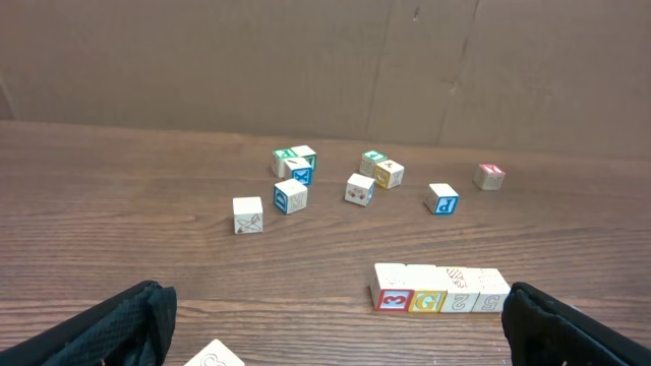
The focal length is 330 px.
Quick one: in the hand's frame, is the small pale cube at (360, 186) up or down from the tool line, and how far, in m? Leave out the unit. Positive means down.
0.121
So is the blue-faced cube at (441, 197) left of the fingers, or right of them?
right
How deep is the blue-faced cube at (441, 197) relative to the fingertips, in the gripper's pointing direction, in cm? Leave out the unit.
31.0
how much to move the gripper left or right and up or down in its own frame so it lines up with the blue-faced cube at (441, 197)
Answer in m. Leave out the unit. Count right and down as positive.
(0.151, 0.134)
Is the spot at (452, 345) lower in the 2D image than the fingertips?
yes
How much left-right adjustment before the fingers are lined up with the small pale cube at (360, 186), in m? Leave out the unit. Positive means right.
0.044
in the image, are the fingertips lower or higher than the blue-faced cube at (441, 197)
lower
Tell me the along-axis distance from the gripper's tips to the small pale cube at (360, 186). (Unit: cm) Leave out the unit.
31.7
